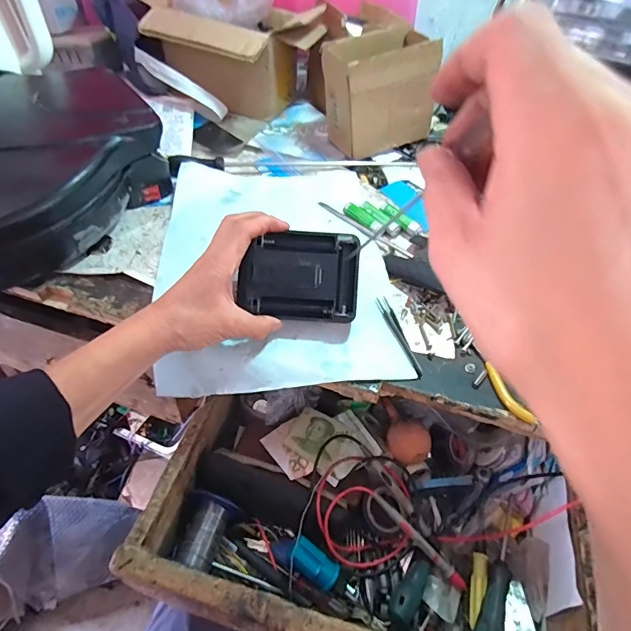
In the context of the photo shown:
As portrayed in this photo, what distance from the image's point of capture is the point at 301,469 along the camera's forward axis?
0.46 metres

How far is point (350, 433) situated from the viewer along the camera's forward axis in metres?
0.50

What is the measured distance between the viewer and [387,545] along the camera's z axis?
0.47 meters

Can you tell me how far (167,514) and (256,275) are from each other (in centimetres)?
24.5

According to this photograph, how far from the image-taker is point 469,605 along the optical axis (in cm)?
43.1

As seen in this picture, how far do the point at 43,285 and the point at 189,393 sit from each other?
0.20m

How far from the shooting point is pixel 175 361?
1.346ft

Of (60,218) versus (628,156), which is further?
(60,218)

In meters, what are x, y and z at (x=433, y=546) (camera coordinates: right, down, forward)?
(0.122, 0.239, 0.456)

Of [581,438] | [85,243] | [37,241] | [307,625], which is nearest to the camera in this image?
[581,438]

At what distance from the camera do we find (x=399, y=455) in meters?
0.50

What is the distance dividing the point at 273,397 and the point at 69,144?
360 millimetres

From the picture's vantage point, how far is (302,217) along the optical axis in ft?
1.80

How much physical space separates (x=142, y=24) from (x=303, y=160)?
0.33m

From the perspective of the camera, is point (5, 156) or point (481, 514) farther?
point (481, 514)

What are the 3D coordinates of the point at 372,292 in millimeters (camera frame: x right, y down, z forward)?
(62, -26, 463)

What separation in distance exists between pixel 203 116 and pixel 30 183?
375 millimetres

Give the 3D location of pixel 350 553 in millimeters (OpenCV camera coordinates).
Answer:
(36, 246, 455)

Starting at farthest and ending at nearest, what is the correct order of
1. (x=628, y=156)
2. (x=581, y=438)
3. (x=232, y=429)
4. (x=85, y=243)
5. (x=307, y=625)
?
(x=232, y=429)
(x=85, y=243)
(x=307, y=625)
(x=581, y=438)
(x=628, y=156)

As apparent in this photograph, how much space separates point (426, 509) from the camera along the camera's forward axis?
0.49 meters

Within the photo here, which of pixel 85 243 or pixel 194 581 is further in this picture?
pixel 85 243

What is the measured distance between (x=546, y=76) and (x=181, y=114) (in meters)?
0.70

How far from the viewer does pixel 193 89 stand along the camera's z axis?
690 mm
